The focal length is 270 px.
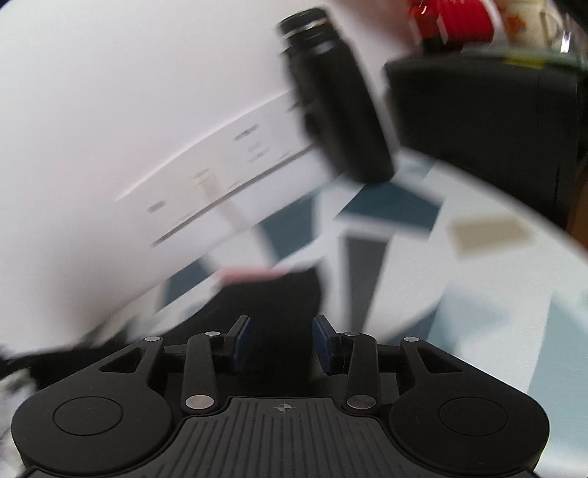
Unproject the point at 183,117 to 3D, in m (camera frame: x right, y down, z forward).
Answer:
(-0.138, -0.197, 0.337)

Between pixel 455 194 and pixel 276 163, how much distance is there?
25.9 centimetres

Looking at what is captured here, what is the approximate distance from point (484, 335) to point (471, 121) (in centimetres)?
23.8

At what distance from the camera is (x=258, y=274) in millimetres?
323

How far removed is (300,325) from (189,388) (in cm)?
15.3

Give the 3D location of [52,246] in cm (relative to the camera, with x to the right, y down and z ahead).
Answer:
(-38.4, -2.0, 34.6)

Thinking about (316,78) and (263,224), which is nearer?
(316,78)

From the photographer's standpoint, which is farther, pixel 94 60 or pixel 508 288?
pixel 94 60

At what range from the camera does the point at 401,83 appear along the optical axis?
299 mm

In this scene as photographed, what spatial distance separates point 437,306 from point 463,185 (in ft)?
0.546

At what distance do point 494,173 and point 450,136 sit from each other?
0.076 m

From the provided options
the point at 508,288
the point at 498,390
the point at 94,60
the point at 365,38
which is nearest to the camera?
the point at 498,390

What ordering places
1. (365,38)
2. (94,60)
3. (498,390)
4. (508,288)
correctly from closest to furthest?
1. (498,390)
2. (508,288)
3. (94,60)
4. (365,38)

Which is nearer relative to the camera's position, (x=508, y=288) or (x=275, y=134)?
(x=508, y=288)

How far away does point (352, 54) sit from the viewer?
26.9cm

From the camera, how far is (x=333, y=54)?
0.259 meters

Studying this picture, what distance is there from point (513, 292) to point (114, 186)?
0.486 m

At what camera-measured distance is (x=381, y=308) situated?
0.211 meters

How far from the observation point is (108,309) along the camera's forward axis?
425mm

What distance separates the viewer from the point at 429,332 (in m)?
0.175

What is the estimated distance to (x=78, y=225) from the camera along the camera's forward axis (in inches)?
13.84

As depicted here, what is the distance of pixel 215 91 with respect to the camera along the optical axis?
13.06 inches

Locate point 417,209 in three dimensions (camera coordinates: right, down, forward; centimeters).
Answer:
(14.7, -5.2, 27.0)
